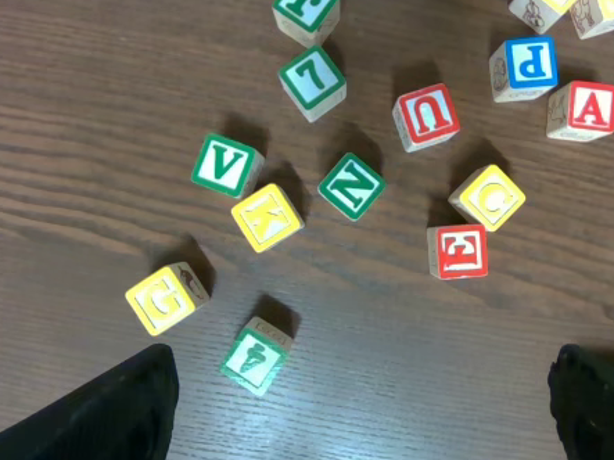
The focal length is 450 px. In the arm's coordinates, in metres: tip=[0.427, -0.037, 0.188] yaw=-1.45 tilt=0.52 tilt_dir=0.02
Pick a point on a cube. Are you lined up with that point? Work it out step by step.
Cube: pixel (584, 108)
Where the gripper would land: (340, 283)
Offset right in the picture ~ 0.143 m
Offset up in the picture ~ 0.108 m
Picture right, in the arm's axes = (cos(yaw), sin(yaw)) = (cos(-1.45), sin(-1.45)) = (0.121, -0.993)
Picture up, in the arm's axes = (-sin(yaw), cos(yaw)) = (0.993, 0.121)
Move = offset right * picture right + offset up * picture up = 0.143 * (0.121, -0.993) + 0.108 * (0.993, 0.121) = (0.125, -0.129) m
New position = tip + move = (0.427, -0.037) + (0.125, -0.129) = (0.552, -0.166) m
Length of the move = sqrt(0.125**2 + (-0.129)**2) = 0.180 m
Lined up (within 0.02 m)? 0.180 >= 0.02, so no
